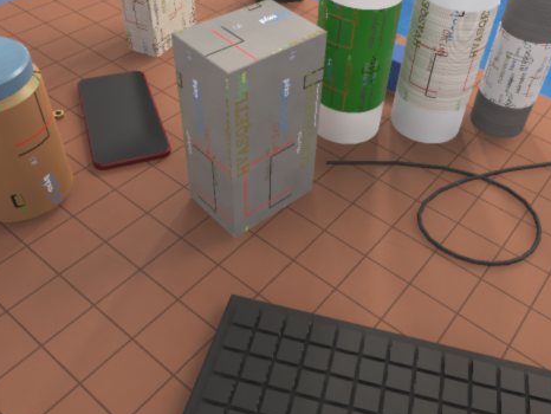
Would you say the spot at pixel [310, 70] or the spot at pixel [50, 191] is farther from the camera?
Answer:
The spot at pixel [50, 191]
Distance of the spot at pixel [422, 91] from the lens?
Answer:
20.9 inches
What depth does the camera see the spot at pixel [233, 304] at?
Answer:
16.4 inches
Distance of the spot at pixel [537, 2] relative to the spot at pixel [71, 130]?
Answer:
18.3 inches
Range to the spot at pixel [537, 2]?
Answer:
18.7 inches
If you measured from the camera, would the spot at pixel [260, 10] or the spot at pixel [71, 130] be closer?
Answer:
The spot at pixel [260, 10]
